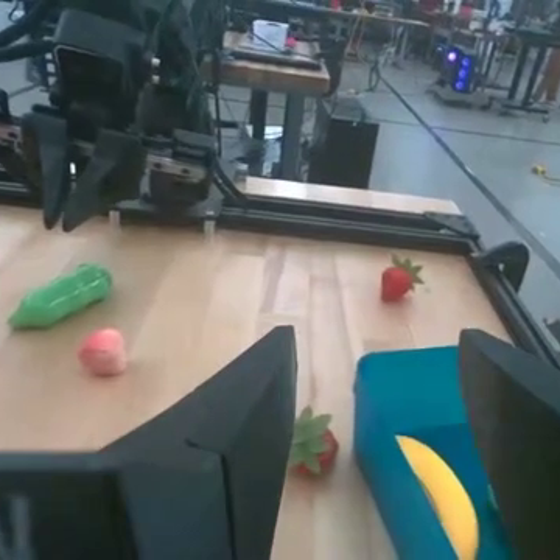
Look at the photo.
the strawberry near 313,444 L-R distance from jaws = Left by 1.7cm
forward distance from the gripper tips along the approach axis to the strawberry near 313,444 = 15.9cm
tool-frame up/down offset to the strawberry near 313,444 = Down by 14.9cm
